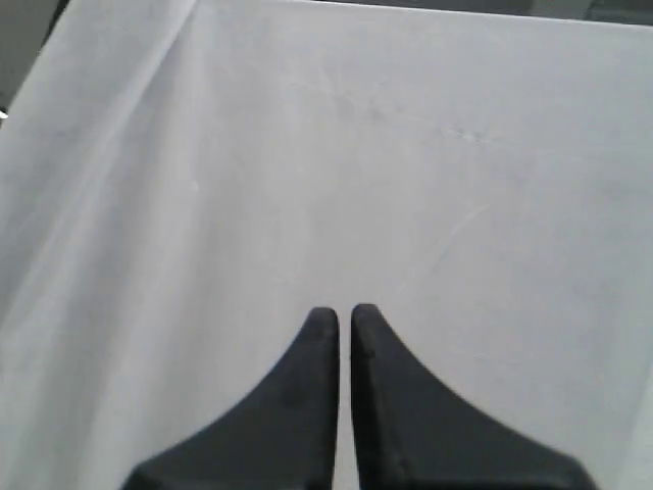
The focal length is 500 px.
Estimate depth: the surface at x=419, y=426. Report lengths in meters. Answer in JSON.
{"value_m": 0.07}
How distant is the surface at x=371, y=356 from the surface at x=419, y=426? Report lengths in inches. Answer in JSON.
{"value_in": 1}
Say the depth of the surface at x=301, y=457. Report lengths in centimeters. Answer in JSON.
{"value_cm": 6}
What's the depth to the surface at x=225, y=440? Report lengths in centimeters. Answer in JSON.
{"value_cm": 7}
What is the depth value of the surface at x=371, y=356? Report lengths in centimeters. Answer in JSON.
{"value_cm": 9}
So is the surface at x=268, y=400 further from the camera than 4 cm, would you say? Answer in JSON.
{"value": true}
